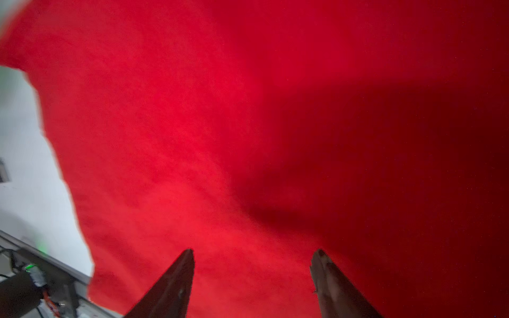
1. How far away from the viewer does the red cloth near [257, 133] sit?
Approx. 10.5 centimeters
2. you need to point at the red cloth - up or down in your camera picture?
Up
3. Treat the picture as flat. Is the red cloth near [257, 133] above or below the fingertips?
Above
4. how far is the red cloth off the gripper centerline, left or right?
0.4 centimeters to the right
